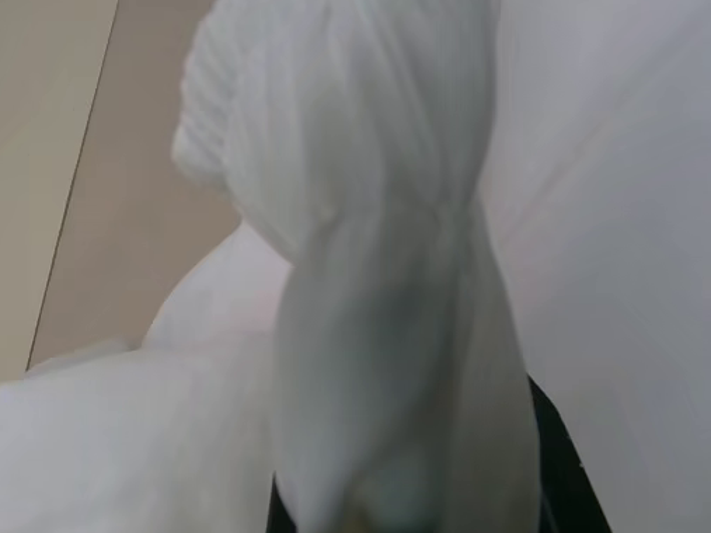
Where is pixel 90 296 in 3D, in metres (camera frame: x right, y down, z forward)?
(-0.129, 0.015, 0.263)

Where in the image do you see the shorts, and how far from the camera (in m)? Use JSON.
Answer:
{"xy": [372, 267], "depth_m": 0.076}

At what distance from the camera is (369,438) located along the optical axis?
7.1cm

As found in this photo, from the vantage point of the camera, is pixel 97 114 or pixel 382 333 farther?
pixel 97 114

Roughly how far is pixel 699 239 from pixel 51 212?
310 mm

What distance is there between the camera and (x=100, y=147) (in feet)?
0.960

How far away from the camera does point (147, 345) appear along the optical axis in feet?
0.692

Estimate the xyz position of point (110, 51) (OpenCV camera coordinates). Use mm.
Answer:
(-149, -131, 329)

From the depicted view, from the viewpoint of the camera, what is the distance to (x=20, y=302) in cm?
28.2

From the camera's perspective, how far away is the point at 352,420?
0.072 meters

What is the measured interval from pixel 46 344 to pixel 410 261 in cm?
24.7

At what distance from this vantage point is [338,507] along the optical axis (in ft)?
0.225

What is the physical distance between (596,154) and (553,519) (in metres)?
0.181

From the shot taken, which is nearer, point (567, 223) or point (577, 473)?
point (577, 473)

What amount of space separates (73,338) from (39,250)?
67 mm

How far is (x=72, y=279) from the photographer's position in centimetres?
27.1

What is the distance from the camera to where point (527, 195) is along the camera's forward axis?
0.717 feet

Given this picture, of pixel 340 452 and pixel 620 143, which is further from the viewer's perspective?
pixel 620 143
